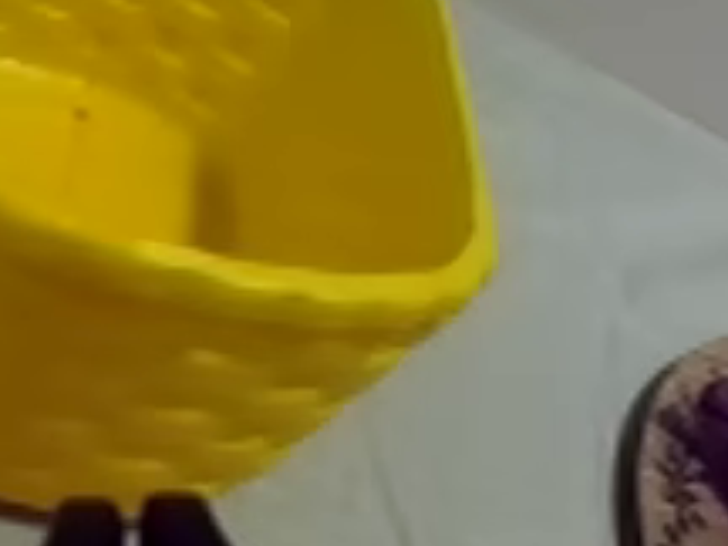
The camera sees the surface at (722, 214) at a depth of 65.9 cm.
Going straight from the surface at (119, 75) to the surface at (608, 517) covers 24.2 cm.
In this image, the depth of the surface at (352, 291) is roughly 28.5 cm.
